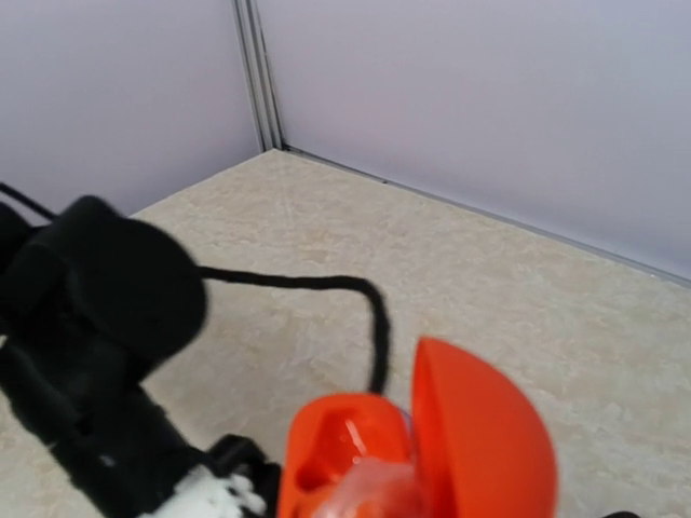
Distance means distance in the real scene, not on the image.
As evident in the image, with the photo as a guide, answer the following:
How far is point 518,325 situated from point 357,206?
311 millimetres

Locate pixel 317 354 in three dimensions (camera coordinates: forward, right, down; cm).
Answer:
(51.8, -2.1, 9.0)

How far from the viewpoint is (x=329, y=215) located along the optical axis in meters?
0.743

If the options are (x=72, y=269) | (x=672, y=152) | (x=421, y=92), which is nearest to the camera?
(x=72, y=269)

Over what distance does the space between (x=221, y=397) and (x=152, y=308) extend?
30.7 cm

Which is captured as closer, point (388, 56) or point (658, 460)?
point (658, 460)

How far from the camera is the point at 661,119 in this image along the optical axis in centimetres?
50.5

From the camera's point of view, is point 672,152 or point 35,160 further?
point 35,160

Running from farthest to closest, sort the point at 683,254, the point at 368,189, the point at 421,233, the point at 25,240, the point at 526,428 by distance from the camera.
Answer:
the point at 368,189 > the point at 421,233 > the point at 683,254 > the point at 25,240 > the point at 526,428

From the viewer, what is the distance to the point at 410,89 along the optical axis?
73.7 centimetres

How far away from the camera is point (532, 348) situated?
48.6cm

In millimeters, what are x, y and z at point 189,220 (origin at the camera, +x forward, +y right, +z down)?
(786, -219, -56)

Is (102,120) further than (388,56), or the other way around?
(102,120)

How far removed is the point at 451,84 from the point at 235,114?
0.441m

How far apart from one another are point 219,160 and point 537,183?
0.567m

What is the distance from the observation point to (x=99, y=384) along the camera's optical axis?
0.666 feet

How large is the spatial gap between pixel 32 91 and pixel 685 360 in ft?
2.816

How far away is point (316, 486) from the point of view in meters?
0.089

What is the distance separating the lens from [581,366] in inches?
18.05

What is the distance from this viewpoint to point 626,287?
0.538 metres

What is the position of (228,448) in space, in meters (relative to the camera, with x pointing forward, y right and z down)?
(0.262, -0.055, 0.094)

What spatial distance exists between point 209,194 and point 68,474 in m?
0.657

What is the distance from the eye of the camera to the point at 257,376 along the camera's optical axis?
50.2 cm
